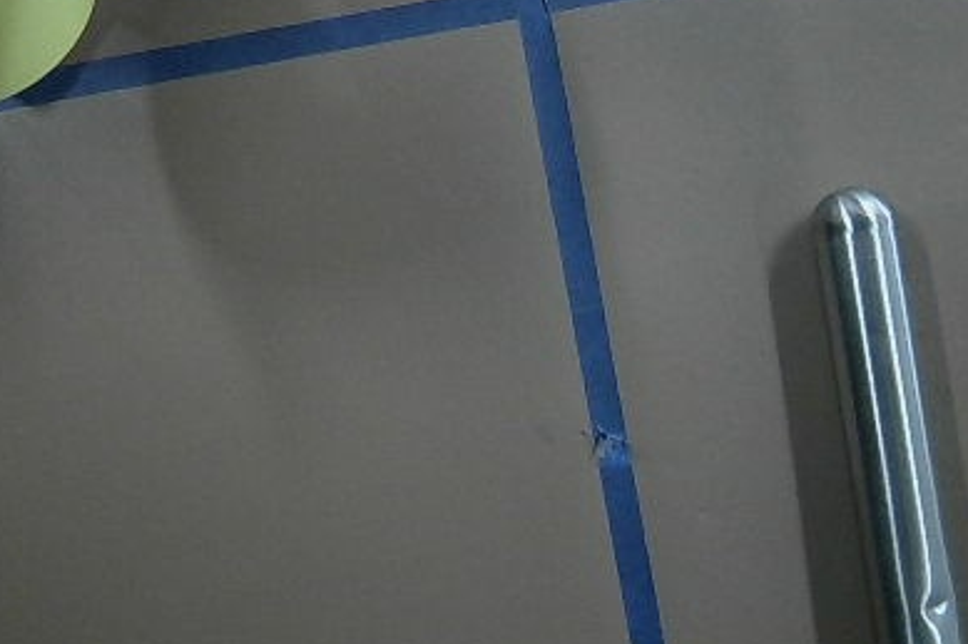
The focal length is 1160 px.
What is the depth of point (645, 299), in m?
0.34
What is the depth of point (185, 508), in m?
0.34
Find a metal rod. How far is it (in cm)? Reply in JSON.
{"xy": [862, 264], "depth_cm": 32.5}
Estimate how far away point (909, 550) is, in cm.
32.4
